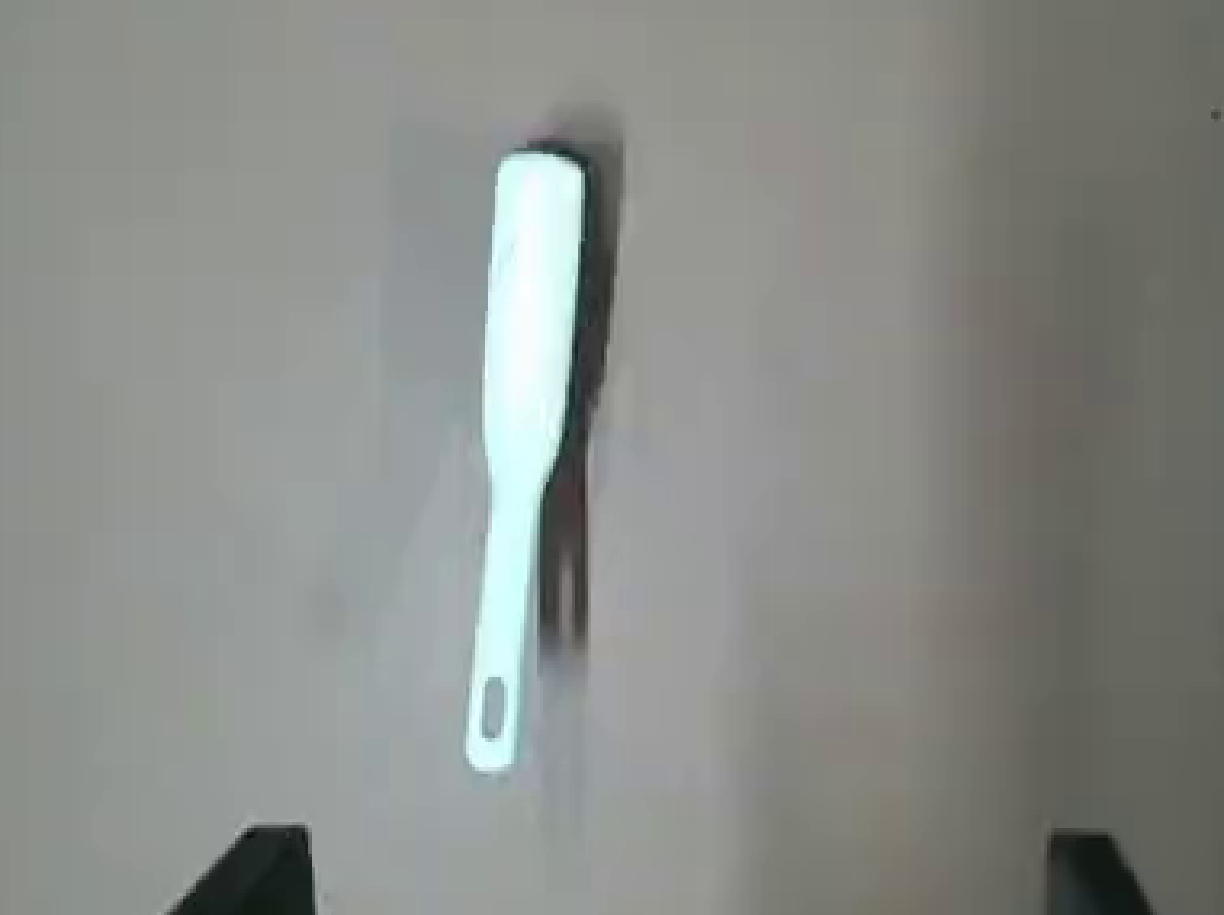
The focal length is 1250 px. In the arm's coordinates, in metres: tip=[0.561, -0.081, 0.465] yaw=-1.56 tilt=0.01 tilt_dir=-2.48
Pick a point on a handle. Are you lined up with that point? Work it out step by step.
Handle: pixel (509, 540)
Spot straight below the gripper: (745, 420)
Offset right in the picture ≈ -0.109 m
Offset up in the picture ≈ -0.050 m
Picture right, in the arm's axes = (cos(yaw), sin(yaw)) = (cos(-1.56), sin(-1.56)) = (0.011, -1.000)
Picture up, in the arm's axes = (-sin(yaw), cos(yaw)) = (1.000, 0.011)
Move = offset right × picture right + offset up × picture up = -0.109 × (0.011, -1.000) + (-0.050) × (1.000, 0.011) = (-0.051, 0.108) m
Target = tip + move = (0.561, -0.081) + (-0.051, 0.108) = (0.510, 0.027) m
Distance to move = √((-0.051)² + 0.108²) = 0.119 m
Lined up (within 0.02 m)? 0.119 ≥ 0.02, so no
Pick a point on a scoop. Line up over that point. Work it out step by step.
Scoop: pixel (538, 203)
Spot straight below the gripper: (745, 420)
Offset right in the picture ≈ -0.092 m
Offset up in the picture ≈ 0.104 m
Picture right, in the arm's axes = (cos(yaw), sin(yaw)) = (cos(-1.56), sin(-1.56)) = (0.011, -1.000)
Picture up, in the arm's axes = (-sin(yaw), cos(yaw)) = (1.000, 0.011)
Move = offset right × picture right + offset up × picture up = -0.092 × (0.011, -1.000) + 0.104 × (1.000, 0.011) = (0.103, 0.093) m
Target = tip + move = (0.561, -0.081) + (0.103, 0.093) = (0.664, 0.012) m
Distance to move = √(0.103² + 0.093²) = 0.139 m
Already lined up (within 0.02 m)? 0.139 ≥ 0.02, so no
